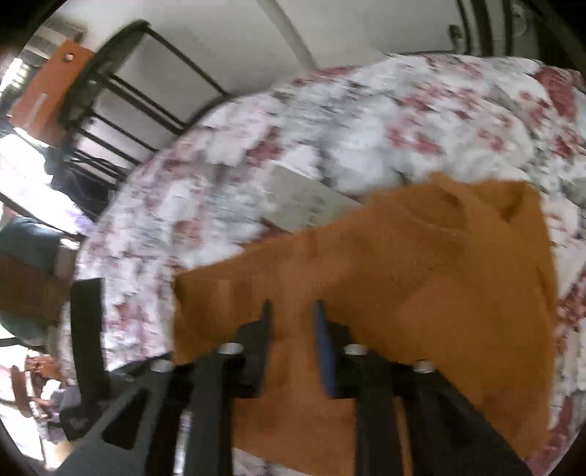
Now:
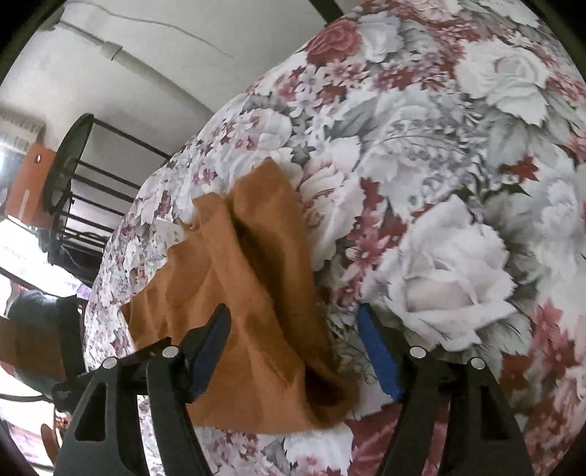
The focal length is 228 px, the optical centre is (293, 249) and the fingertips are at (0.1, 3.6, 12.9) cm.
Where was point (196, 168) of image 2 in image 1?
[398, 123]
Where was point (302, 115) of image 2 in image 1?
[545, 152]
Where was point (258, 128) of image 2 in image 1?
[509, 134]
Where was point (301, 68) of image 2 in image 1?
[545, 102]
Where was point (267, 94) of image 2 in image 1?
[514, 100]
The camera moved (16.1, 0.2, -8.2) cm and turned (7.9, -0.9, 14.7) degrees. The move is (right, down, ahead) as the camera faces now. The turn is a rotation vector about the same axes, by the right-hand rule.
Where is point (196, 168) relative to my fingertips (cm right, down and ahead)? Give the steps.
Same point in image 1: (398, 123)
Lens distortion: too large to triangulate
Depth ≈ 23.0 cm
Right of the camera ≈ -11.0 cm
Down from the camera ≈ -9.2 cm
Offset = (right, down, depth) − fingertips = (-11.0, -9.2, 23.0) − (0.1, 3.6, 12.9) = (-11.1, -12.8, 10.1) cm
Between the fingers? no
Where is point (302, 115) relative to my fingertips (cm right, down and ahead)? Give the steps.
Same point in image 1: (545, 152)
Lens distortion: too large to triangulate
Depth ≈ 16.3 cm
Right of the camera ≈ 0.8 cm
Down from the camera ≈ -11.0 cm
Offset = (right, down, depth) − fingertips = (0.8, -11.0, 16.3) − (0.1, 3.6, 12.9) = (0.7, -14.6, 3.4) cm
Between the fingers? no
